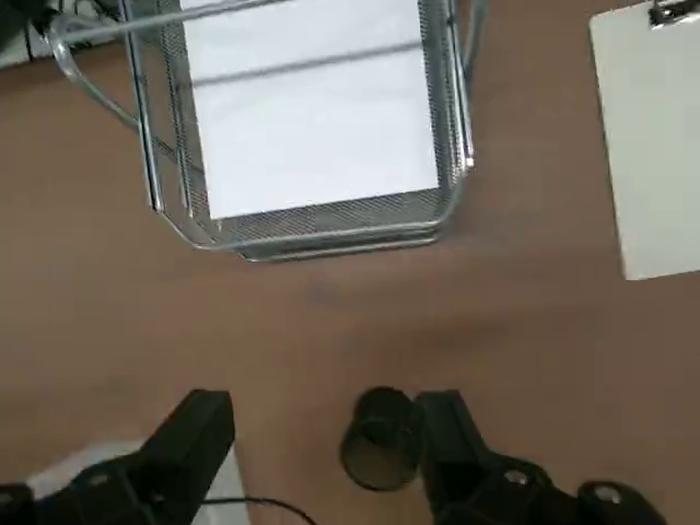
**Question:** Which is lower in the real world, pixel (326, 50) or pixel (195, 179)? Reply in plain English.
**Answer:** The one that's lower is pixel (195, 179).

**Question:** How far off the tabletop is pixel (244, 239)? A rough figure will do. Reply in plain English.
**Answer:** Measured up from the tabletop, pixel (244, 239) is at 15 cm.

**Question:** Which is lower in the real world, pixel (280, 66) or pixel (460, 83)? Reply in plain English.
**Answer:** Of pixel (280, 66) and pixel (460, 83), pixel (280, 66) is lower.

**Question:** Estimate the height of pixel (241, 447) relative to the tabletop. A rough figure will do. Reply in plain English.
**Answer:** Pixel (241, 447) is 0 cm above the tabletop.

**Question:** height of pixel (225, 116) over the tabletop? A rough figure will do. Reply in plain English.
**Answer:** Relative to the tabletop, the height of pixel (225, 116) is 16 cm.

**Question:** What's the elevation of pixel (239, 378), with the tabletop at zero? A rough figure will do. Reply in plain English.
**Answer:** Relative to the tabletop, the height of pixel (239, 378) is 0 cm.

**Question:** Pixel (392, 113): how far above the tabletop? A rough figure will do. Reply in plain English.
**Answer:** Measured up from the tabletop, pixel (392, 113) is at 16 cm.

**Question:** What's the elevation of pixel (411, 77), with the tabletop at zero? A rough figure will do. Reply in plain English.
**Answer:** Measured up from the tabletop, pixel (411, 77) is at 16 cm.

